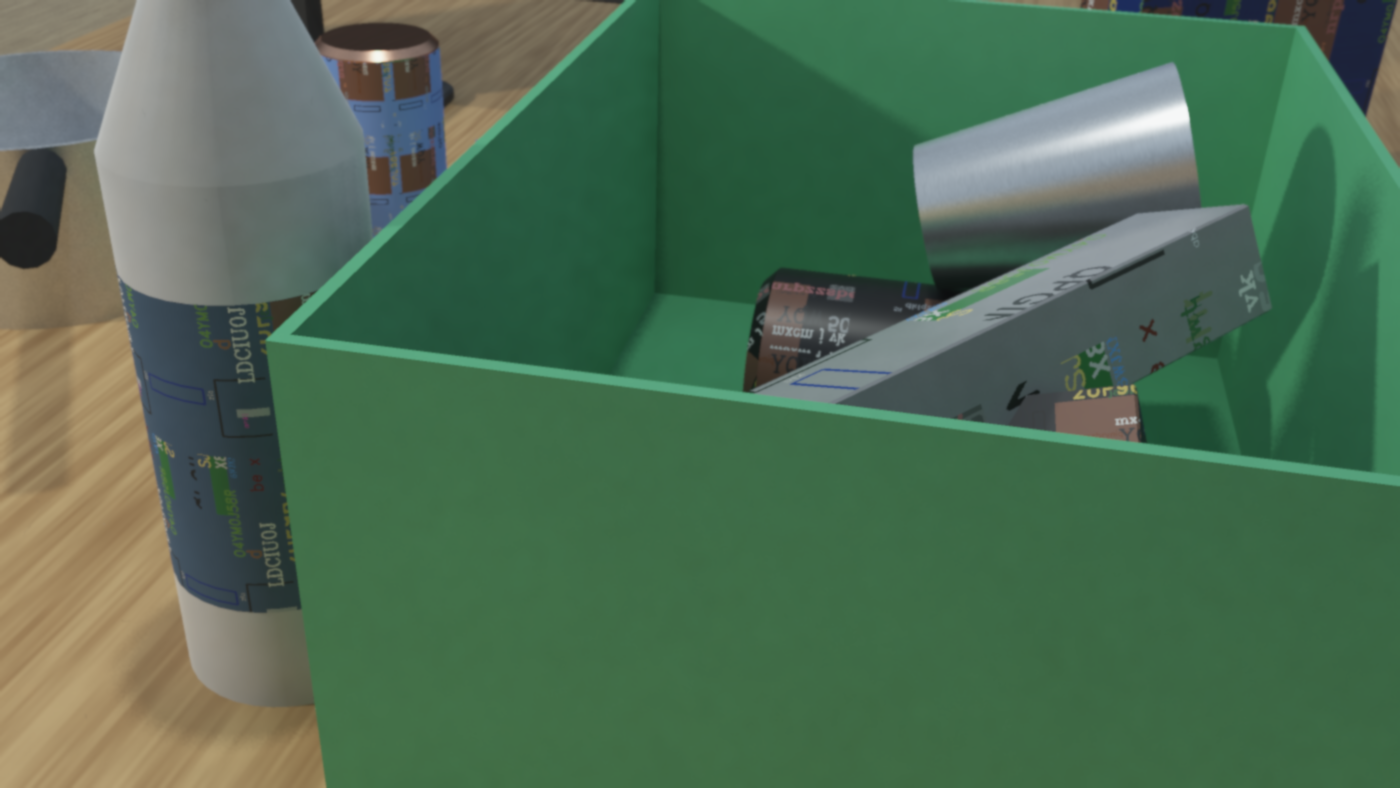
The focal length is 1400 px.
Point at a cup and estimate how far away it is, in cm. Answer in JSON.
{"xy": [1053, 176], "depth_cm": 52.0}
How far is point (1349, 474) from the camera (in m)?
0.297
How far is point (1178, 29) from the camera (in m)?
0.637
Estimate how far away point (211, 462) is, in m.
0.426
